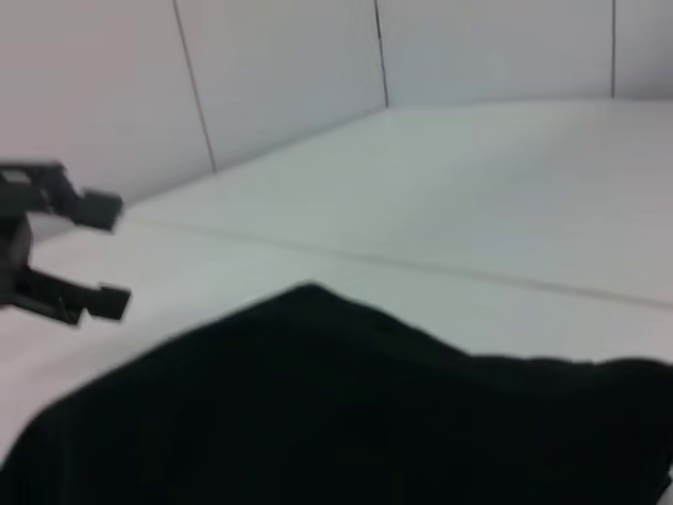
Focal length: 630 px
Question: Check whether the distance from the camera to the point at (495, 88) is below 40 centimeters.
Answer: no

Question: What distance separates the point at (541, 243) from the point at (305, 81)?
Answer: Taking depth into account, the point at (541, 243) and the point at (305, 81) are 64.0 centimeters apart.

Question: Which of the two, the point at (541, 243) or the point at (618, 271), is further from the camera?
Answer: Seen from the camera, of the point at (541, 243) and the point at (618, 271) the further one is the point at (541, 243).

Question: Tell me how far it is between the point at (332, 242) and the point at (495, 88).
Answer: As the crow flies, the point at (332, 242) to the point at (495, 88) is 57.5 centimeters.

Question: Is the point at (332, 242) less than 39 centimeters away from where the picture was taken?
Answer: no

Question: Depth to the point at (484, 255), please.
Answer: The picture puts the point at (484, 255) at a depth of 48.8 centimeters.

